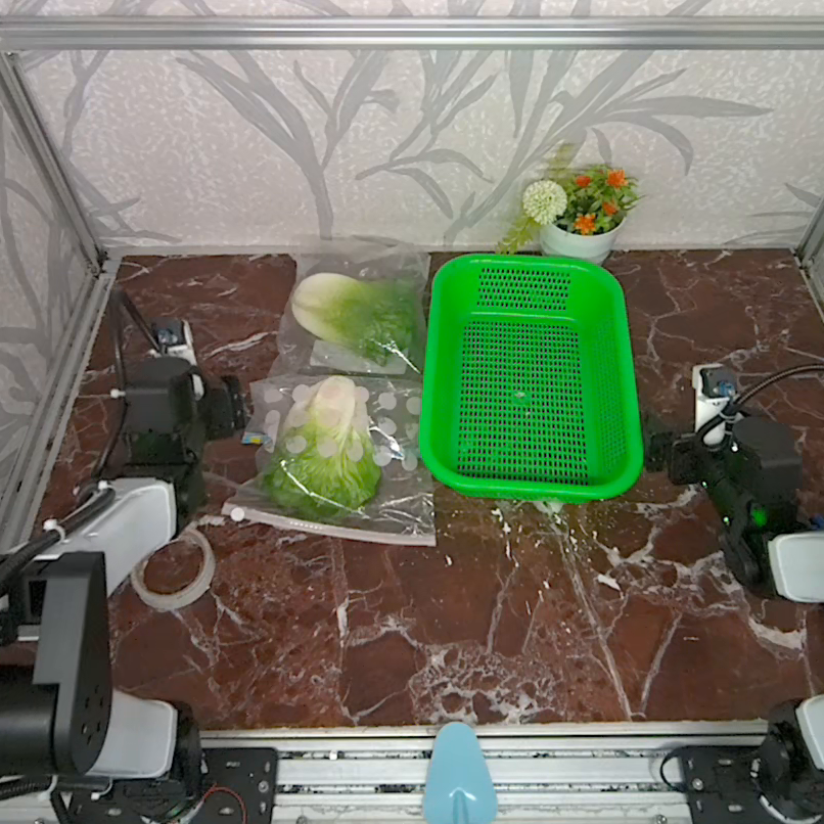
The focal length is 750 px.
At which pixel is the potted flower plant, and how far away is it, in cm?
(573, 215), 110.5 cm
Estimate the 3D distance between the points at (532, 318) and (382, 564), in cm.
43.0
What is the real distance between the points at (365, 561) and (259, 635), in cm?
14.4
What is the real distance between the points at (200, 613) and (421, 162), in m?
0.692
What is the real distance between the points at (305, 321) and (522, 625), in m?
0.502
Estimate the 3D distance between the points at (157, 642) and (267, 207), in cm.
65.3
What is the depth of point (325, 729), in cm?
79.5
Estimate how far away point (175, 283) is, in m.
1.198
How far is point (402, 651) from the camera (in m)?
0.844
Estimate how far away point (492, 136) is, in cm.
111.2
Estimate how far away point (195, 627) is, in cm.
85.6
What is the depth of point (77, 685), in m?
0.438
